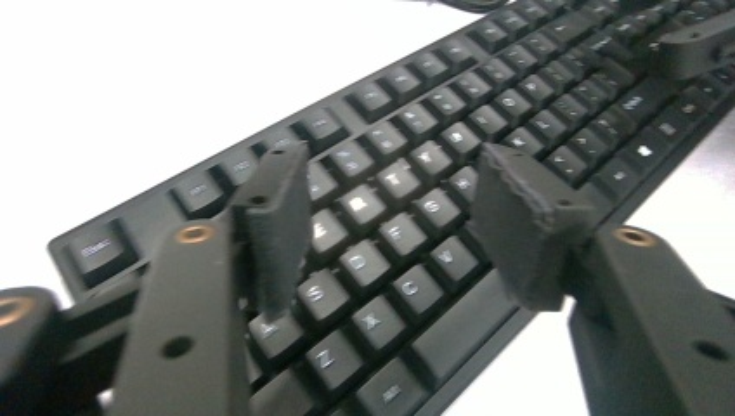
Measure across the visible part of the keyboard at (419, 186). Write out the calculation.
True span ≈ 13.0 cm
Opposite edges: (364, 80), (503, 346)
Apparent span = √((503 − 364)² + (346 − 80)²) = 300 px
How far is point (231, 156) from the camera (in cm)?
15.1
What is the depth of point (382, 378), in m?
0.122
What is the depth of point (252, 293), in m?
0.085
